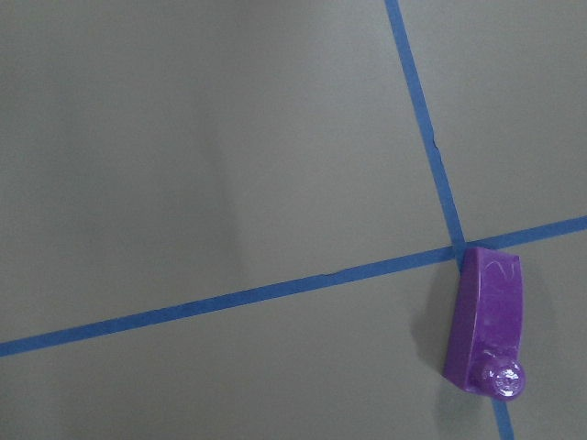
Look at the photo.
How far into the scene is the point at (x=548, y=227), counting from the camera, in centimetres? Looks like 31.5 cm.
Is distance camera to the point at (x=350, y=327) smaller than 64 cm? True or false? true
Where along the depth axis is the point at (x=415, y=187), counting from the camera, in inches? Somewhere near 12.6 in.
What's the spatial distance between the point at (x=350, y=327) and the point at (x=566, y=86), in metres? ~0.247 m
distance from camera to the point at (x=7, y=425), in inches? Its depth is about 12.1 in.
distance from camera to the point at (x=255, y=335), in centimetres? It's 31.0 cm away.
